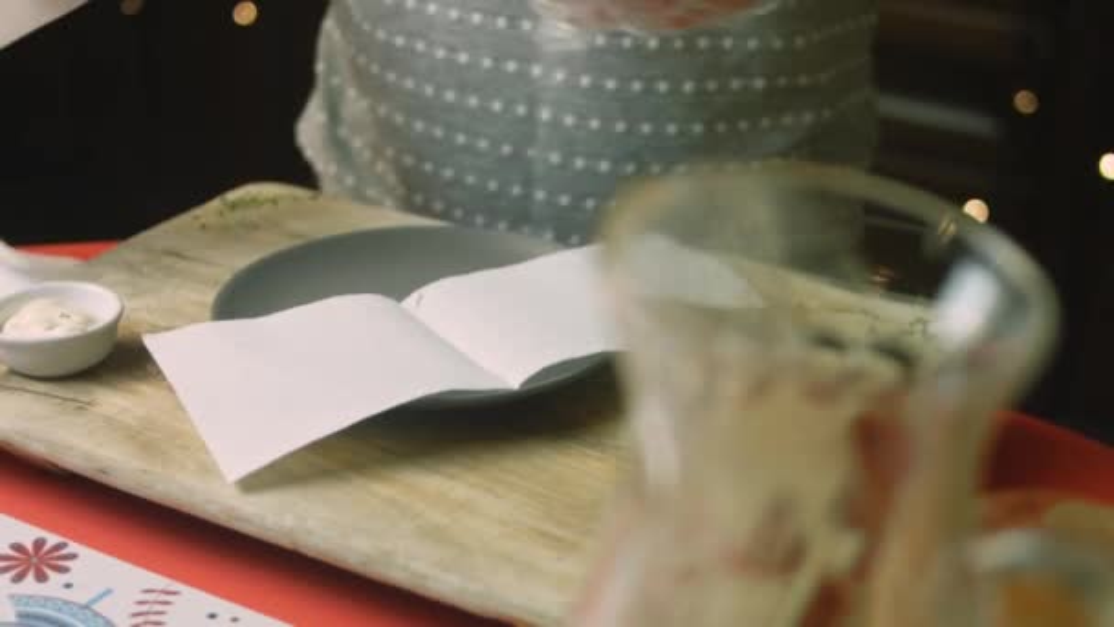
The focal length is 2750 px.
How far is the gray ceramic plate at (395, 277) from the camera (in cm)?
151.3
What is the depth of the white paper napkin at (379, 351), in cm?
139.3
